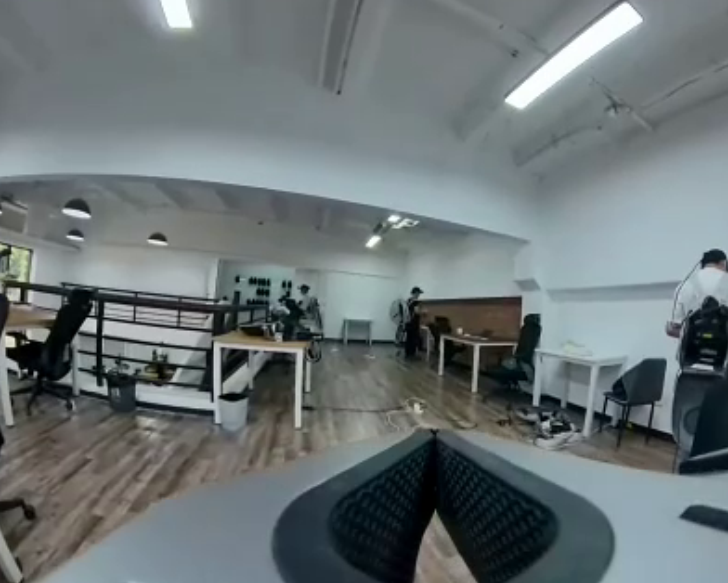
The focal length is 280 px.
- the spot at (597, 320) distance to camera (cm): 240
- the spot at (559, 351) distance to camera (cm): 248
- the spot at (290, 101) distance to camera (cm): 279
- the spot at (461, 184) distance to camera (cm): 312
